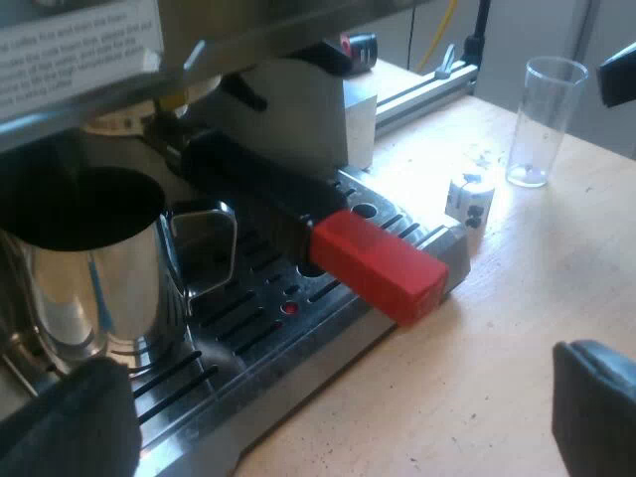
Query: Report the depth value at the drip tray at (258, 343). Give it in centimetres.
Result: Approx. 34.9 cm.
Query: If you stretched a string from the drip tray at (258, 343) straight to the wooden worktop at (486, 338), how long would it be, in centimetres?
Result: Approx. 17.8 cm.
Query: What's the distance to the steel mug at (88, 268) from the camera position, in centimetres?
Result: Approx. 27.4 cm.
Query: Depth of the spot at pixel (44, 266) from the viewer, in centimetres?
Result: Approx. 27.3 cm.
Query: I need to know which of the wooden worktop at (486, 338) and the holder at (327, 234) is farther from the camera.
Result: The wooden worktop.
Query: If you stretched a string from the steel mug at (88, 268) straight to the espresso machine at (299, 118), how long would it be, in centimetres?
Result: Approx. 22.1 cm.
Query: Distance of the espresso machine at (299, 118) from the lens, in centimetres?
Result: Approx. 44.7 cm.
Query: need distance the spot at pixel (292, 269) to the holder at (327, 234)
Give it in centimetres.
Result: Approx. 19.8 cm.
